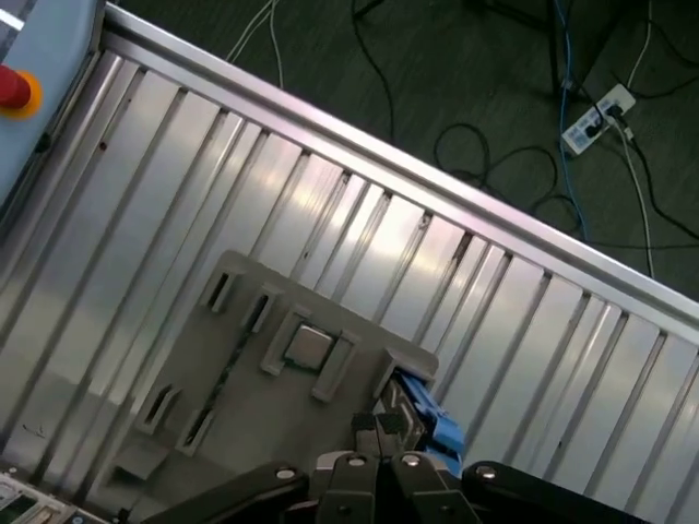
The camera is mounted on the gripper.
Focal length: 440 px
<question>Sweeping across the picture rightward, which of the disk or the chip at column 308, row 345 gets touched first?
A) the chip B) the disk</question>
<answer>A) the chip</answer>
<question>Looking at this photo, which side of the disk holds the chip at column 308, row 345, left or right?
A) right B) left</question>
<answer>B) left</answer>
